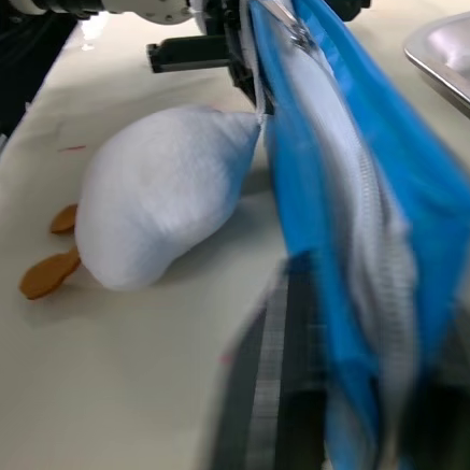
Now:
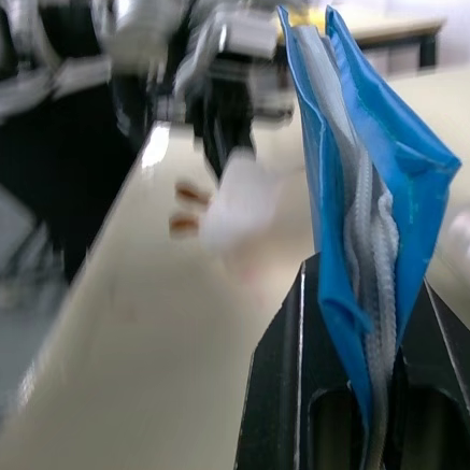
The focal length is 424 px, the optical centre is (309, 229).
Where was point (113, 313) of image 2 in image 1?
[60, 151]
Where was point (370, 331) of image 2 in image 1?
on the gripper
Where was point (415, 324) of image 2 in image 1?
on the gripper
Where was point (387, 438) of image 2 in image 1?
on the gripper
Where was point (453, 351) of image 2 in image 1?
on the gripper
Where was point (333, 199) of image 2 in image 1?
on the gripper
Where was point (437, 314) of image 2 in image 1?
on the gripper
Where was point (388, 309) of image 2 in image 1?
on the gripper
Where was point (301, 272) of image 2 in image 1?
on the gripper
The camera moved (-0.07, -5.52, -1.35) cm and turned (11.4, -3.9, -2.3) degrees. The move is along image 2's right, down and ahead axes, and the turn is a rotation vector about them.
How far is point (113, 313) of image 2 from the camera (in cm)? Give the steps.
In image 1: (60, 151)
Lens distortion: small
With the camera's turn undone = (60, 151) rotated by (-11.4, 3.9, 2.3) degrees = (103, 229)
Disparity in y = 229 - 313 = -84 px
Pixels from centre = 229 - 229 = 0 px
Depth = (focal length * move down - pixels from centre * move ahead) / disparity = (424 * (-5.52) - 0 * (-1.35)) / (-84) = (-2340.48 - 0) / (-84) = -2340.48 / (-84) = 27.9 cm
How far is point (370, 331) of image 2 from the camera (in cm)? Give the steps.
In image 1: it moves with the camera, so can't triangulate
Estimated depth: about 6.4 cm
